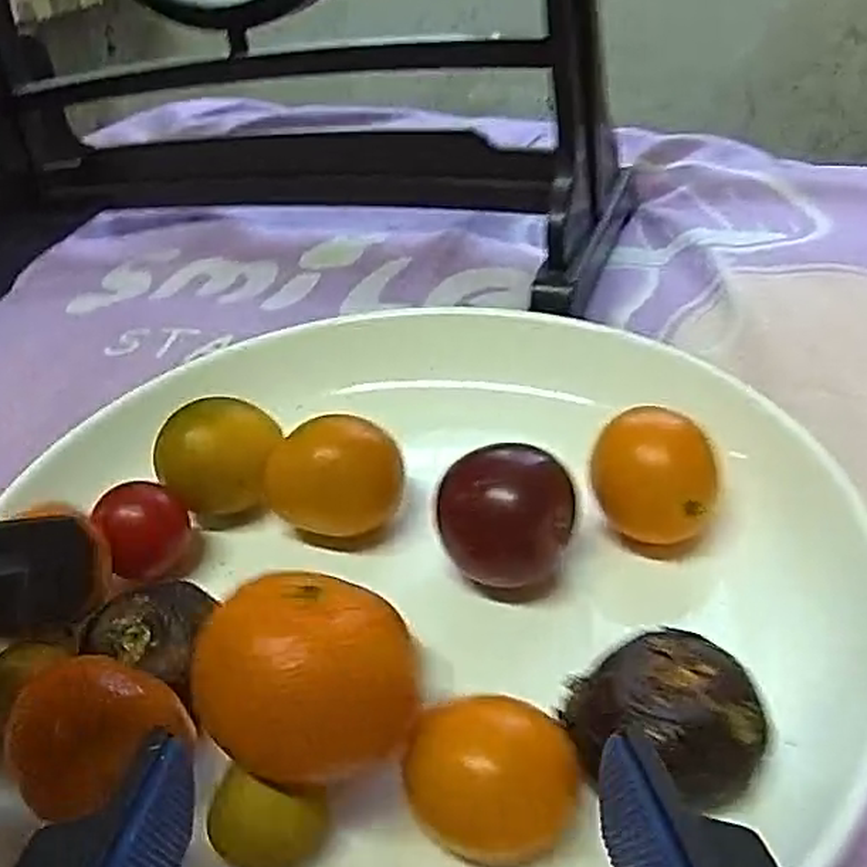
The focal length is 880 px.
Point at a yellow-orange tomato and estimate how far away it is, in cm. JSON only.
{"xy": [491, 779], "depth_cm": 16.1}
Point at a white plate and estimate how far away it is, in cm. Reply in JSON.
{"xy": [850, 581], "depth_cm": 19.7}
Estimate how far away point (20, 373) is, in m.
0.37
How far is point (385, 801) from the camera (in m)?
0.20
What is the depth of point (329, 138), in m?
0.40
